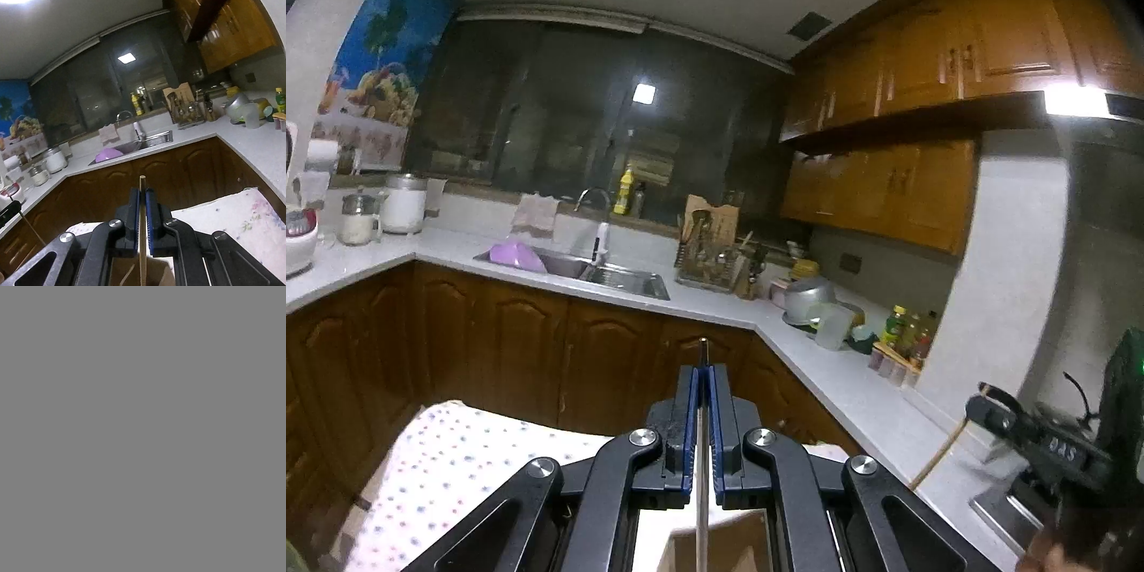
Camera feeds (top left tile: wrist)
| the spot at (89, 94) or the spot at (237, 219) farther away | spot at (89, 94) |
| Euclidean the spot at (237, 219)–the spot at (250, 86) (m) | 1.3 |
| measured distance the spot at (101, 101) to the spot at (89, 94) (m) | 0.2 |
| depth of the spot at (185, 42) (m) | 1.6 |
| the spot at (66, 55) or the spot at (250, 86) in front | spot at (250, 86) |
